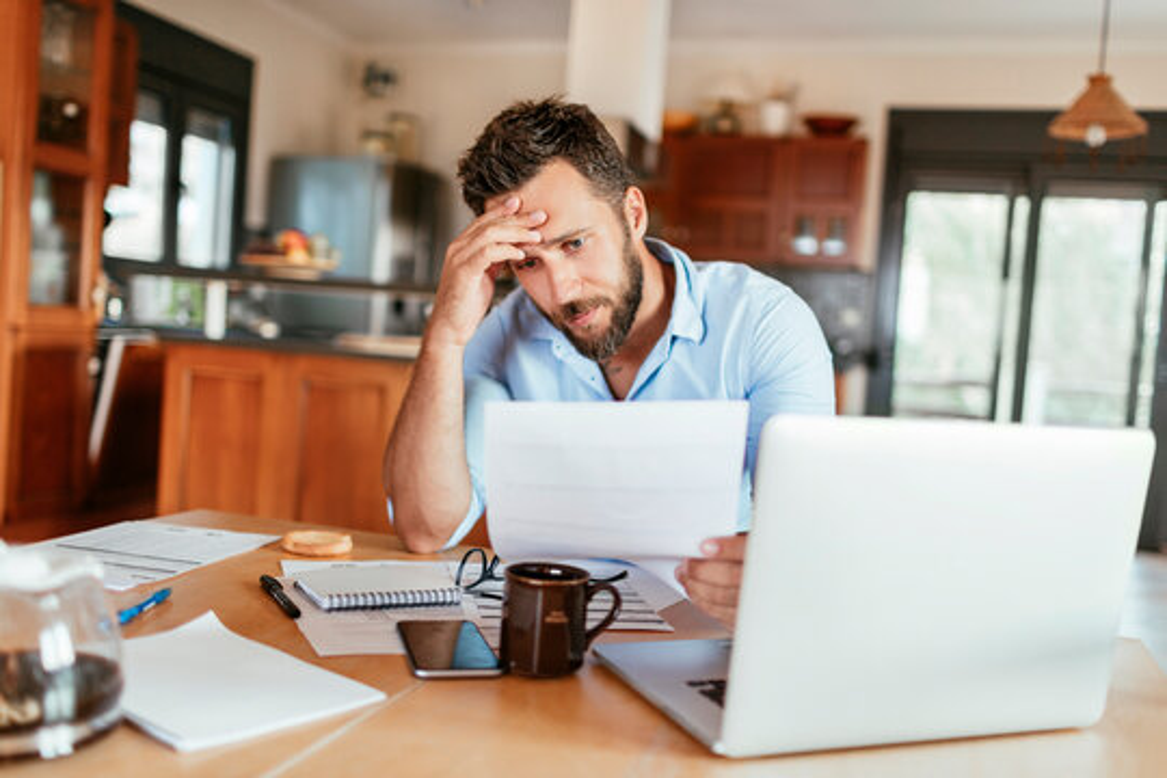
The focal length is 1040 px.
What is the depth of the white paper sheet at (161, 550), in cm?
130.4
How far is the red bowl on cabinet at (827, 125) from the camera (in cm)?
589.5
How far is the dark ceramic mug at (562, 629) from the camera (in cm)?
93.4
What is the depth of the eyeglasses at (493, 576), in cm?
125.5
